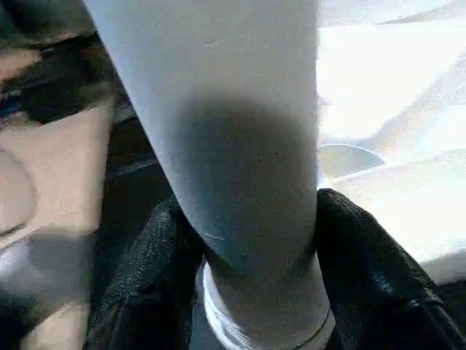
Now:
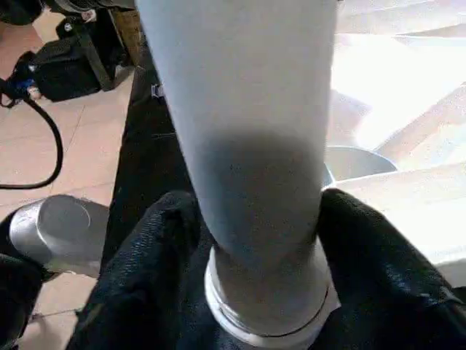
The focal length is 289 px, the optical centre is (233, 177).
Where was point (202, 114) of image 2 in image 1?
moved
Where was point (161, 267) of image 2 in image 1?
on the gripper
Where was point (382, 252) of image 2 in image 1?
on the gripper
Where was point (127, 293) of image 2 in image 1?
on the gripper
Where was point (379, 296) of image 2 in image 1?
on the gripper
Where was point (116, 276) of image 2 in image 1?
on the gripper
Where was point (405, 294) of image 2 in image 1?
on the gripper
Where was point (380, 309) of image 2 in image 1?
on the gripper
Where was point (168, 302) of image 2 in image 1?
on the gripper
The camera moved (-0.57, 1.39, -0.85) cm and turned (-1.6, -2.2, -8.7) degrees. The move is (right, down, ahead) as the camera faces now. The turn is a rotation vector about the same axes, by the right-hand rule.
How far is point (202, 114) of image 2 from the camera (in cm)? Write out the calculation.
Same point in image 1: it moved, so can't triangulate
Estimated depth ≈ 6.3 cm
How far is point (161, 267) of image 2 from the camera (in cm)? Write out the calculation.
Same point in image 1: it moves with the camera, so can't triangulate
Estimated depth ≈ 7.2 cm
